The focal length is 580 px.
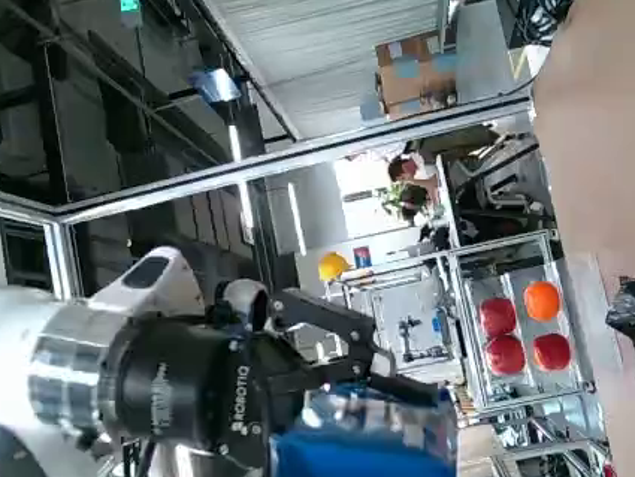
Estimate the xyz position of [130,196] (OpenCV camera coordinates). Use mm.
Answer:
(-422, -93, 1362)

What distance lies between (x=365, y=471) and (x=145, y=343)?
6.17 inches

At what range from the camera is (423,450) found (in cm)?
22.1

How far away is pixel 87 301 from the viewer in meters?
0.361

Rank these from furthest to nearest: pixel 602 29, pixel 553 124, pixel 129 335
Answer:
pixel 553 124 → pixel 602 29 → pixel 129 335

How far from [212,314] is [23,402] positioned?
0.378ft

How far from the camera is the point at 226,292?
379mm

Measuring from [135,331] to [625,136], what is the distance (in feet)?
2.410

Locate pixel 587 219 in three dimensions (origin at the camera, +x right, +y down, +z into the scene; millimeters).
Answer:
(483, -35, 1003)

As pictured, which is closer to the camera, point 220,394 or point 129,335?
point 220,394

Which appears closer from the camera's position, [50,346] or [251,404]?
[251,404]

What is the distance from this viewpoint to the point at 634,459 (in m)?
1.004

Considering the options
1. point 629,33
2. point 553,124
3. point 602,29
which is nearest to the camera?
point 629,33

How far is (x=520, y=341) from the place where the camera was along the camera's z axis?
3.551 feet

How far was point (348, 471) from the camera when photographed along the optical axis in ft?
0.721

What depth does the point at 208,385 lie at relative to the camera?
0.991ft

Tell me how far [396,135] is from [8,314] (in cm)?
101.9

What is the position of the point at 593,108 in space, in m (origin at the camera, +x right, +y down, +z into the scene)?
(0.436, -0.205, 0.896)

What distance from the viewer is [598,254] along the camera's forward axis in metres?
0.979

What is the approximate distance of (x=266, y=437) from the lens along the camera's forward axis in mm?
298

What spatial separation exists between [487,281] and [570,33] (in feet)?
1.560

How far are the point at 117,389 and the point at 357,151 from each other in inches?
40.91

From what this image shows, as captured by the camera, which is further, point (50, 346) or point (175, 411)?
point (50, 346)
